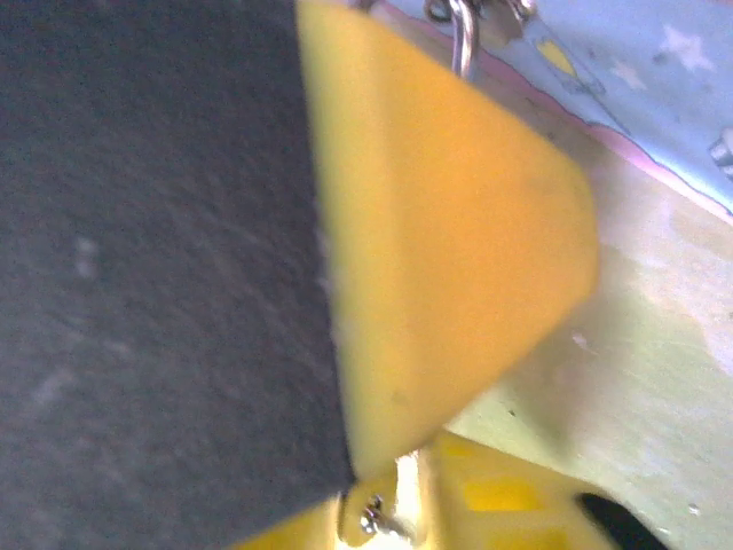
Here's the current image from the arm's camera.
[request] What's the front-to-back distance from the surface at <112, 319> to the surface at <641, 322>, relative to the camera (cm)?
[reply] 5.3
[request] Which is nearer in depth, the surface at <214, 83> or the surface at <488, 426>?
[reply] surface at <214, 83>
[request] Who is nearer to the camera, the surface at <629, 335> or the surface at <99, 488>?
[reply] surface at <99, 488>
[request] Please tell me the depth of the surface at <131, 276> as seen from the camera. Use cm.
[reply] 3.4
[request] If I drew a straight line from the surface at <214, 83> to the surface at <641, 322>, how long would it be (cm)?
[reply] 8.8
